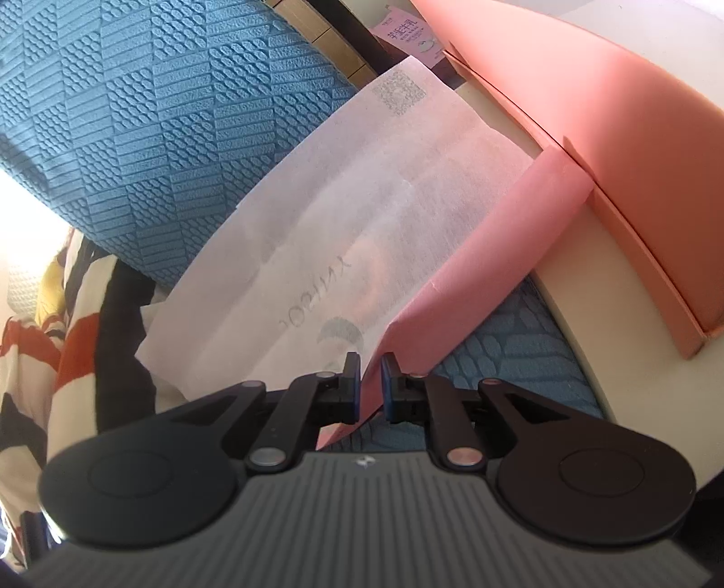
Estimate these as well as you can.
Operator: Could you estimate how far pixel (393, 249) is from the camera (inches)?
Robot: approximately 8.5 in
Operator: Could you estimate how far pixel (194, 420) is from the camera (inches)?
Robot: approximately 2.7 in
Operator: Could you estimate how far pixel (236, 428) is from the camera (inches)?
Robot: approximately 2.6 in
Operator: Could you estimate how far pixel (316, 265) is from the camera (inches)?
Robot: approximately 9.5 in
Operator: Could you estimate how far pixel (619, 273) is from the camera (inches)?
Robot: approximately 5.7 in
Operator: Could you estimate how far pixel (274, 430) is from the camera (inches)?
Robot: approximately 2.6 in
